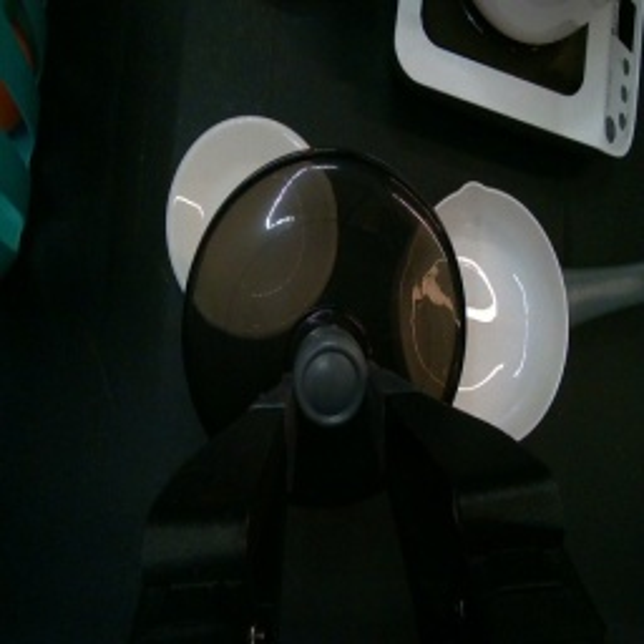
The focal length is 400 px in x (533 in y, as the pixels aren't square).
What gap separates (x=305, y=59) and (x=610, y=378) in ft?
0.852

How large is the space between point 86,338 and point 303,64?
173mm

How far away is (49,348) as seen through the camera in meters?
0.211

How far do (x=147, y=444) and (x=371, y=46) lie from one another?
22.4 cm

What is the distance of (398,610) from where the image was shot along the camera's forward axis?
23.6 centimetres

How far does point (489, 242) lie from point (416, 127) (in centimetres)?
7.2

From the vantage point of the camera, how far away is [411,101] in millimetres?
250

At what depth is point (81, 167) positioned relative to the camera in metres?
0.216

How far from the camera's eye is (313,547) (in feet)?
0.750

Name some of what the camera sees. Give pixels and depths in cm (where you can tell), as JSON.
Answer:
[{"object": "smoked-glass pot lid", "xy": [323, 272]}, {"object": "small white pot", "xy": [227, 192]}, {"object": "white ladle", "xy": [501, 315], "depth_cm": 24.9}]

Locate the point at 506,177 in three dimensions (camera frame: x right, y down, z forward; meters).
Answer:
(0.122, -0.074, 0.261)

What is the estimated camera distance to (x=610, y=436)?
0.270m

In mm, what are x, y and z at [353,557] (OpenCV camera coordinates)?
(18, 103, 233)

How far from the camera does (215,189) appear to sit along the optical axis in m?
0.219

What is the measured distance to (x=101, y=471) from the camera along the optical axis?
0.214m
